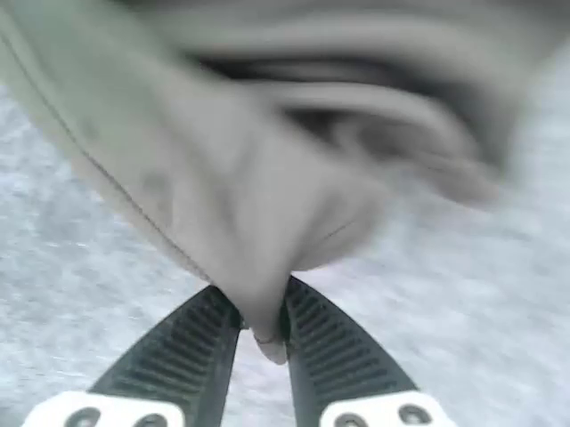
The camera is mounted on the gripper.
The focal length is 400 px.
how about the spot at pixel column 18, row 128, is it farther than 20 cm from the camera
No.
the depth at the spot at pixel column 381, row 175?
16.8 cm.
When you look at this photo, can you tell me which of the two, the spot at pixel column 525, row 141 or the spot at pixel column 124, row 388, is positioned farther away from the camera that took it?
The spot at pixel column 525, row 141.
Please tell me the depth of the spot at pixel column 25, row 120 as seen from the camera.
16.0 cm.
What distance is the spot at pixel column 63, row 197 from the camera at?
17.6 cm.
Straight-line distance, the spot at pixel column 18, row 128 to the spot at pixel column 63, row 197?
3.3 cm.
